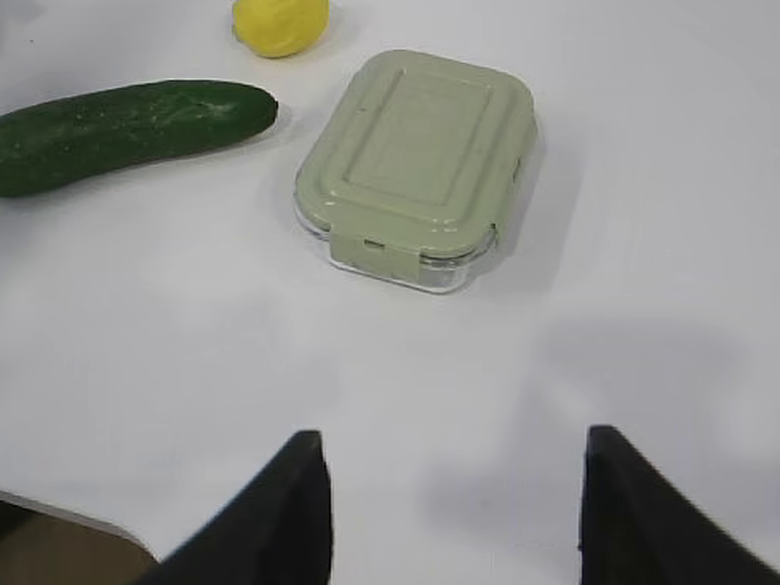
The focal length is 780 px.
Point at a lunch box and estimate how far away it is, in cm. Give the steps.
Location: (421, 162)
Edges: (320, 134), (513, 201)
Span in the image = √((513 − 320)² + (201 − 134)²) = 204 px
Real span ≈ 10.6 cm
Distance from the camera = focal length × real span ÷ span in the image = 780 × 10.6 ÷ 204 = 40.5 cm
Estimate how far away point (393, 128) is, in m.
0.40
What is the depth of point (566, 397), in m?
0.39
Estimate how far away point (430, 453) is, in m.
0.37
